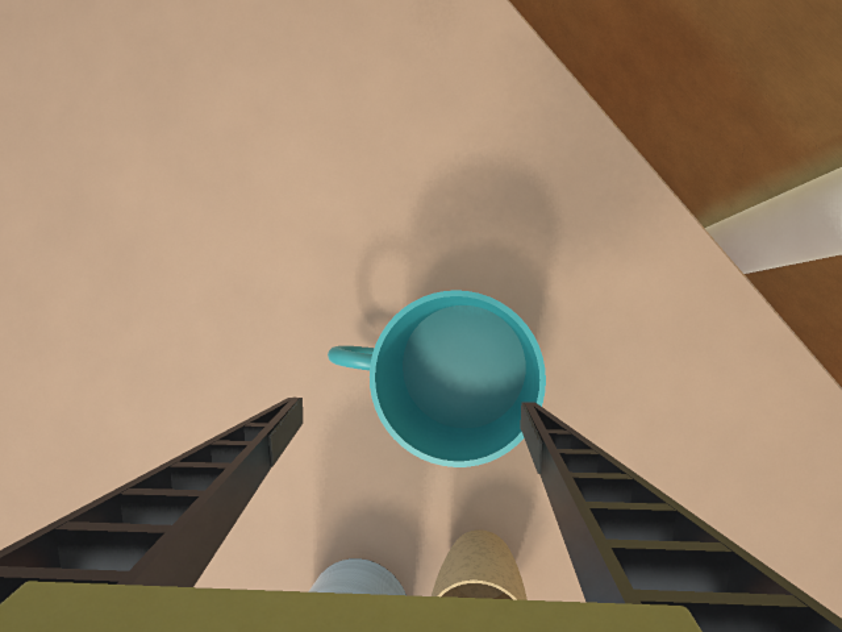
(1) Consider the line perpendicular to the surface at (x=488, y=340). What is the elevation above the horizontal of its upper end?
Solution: Approx. 90 degrees
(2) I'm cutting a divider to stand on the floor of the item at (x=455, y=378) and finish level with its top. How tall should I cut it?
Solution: Approx. 75 millimeters
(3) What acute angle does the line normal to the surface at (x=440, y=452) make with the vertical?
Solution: Approx. 88 degrees
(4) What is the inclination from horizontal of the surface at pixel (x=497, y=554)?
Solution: Approx. 85 degrees
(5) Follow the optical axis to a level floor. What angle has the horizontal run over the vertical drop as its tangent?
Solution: Approx. 8 degrees
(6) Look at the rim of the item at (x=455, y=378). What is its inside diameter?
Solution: Approx. 90 millimeters
